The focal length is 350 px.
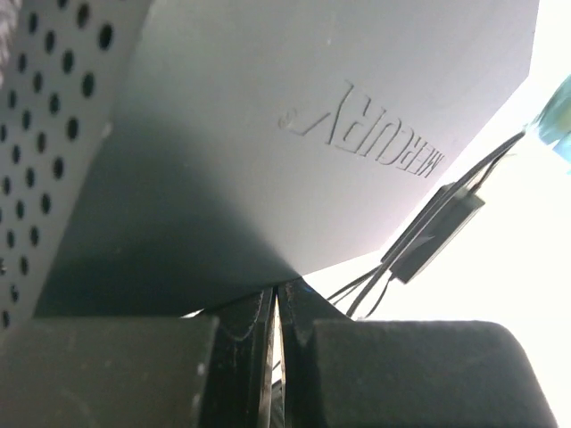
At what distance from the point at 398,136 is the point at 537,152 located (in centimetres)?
53.0

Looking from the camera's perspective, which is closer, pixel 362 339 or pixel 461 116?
pixel 362 339

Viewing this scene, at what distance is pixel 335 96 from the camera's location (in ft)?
0.202

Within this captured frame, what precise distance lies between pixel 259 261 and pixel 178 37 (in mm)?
59

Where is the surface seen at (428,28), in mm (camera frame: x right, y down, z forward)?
(29, -37, 67)

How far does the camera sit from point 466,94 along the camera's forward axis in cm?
11.0

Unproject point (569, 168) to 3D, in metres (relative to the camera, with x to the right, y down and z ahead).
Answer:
(0.416, -0.071, 0.494)

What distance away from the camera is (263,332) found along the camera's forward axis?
69mm

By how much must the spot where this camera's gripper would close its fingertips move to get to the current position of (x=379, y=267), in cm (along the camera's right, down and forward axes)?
(10.9, 3.6, 22.1)

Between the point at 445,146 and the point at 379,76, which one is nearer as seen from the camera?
the point at 379,76

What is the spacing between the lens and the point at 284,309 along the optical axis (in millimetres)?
85

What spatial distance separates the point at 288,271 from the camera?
4.25 inches

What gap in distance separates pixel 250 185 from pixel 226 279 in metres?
0.029

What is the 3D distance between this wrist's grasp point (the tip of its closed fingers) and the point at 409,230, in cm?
23.3

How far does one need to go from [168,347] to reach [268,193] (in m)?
0.041

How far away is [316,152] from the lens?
7.0 centimetres

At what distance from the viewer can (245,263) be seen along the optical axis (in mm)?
82

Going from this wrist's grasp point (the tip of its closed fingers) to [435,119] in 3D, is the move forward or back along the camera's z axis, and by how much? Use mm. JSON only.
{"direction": "back", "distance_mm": 44}

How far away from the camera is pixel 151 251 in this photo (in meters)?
0.056

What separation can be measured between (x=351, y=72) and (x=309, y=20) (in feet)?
0.056

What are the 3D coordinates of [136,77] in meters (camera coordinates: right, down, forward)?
(-0.015, -0.014, 0.036)

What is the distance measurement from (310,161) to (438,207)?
30.2 centimetres

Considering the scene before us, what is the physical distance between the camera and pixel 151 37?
3.4cm

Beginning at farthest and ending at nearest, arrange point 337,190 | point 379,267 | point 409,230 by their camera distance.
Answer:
1. point 379,267
2. point 409,230
3. point 337,190

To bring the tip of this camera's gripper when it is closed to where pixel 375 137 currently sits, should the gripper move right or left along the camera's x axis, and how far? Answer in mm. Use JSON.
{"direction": "right", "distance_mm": 25}

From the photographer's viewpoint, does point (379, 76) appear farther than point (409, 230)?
No

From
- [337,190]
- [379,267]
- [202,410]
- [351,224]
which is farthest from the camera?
[379,267]
